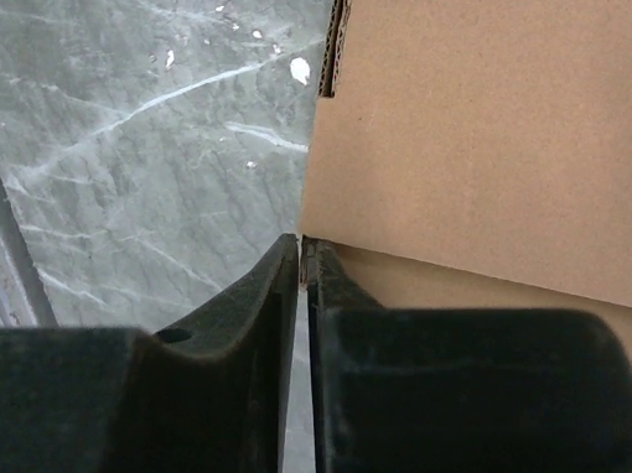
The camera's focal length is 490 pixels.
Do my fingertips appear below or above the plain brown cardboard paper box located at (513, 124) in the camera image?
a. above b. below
b.
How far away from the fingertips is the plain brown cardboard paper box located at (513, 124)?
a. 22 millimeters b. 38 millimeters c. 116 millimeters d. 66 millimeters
d.
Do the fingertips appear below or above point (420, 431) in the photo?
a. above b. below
a.
